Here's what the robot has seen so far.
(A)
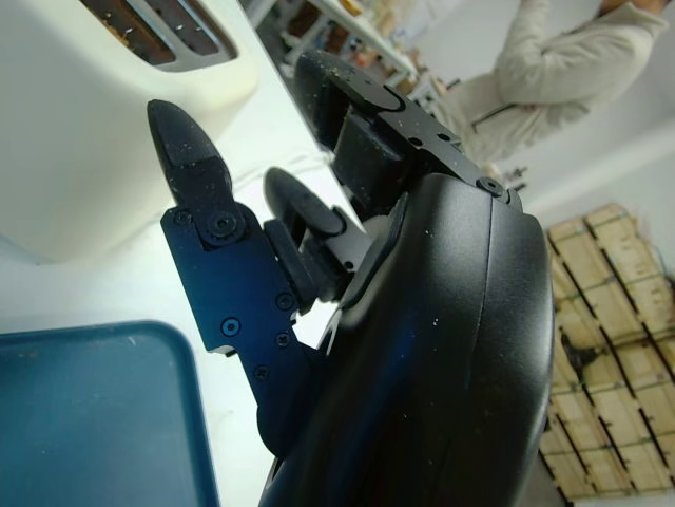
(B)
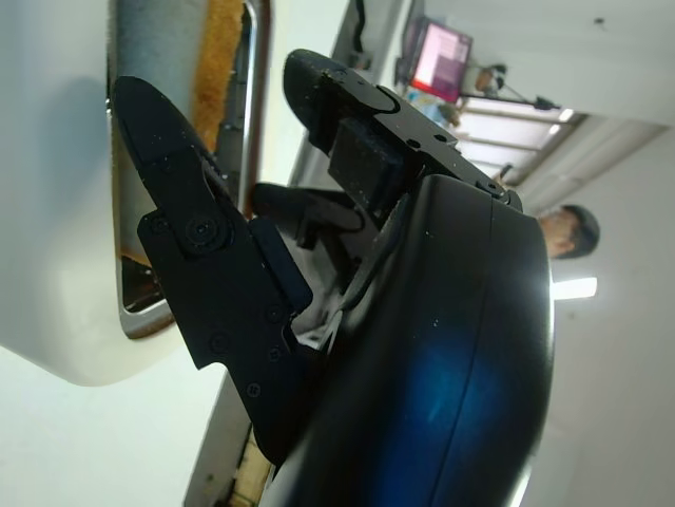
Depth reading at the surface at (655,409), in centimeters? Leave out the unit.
225
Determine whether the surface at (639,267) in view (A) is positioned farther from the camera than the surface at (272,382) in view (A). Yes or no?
Yes
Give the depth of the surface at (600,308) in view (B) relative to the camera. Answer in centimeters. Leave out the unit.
279
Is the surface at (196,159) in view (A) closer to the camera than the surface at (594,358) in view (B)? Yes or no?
Yes
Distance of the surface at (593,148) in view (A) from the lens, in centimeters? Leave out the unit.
270
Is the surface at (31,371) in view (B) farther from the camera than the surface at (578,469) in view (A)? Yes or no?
No
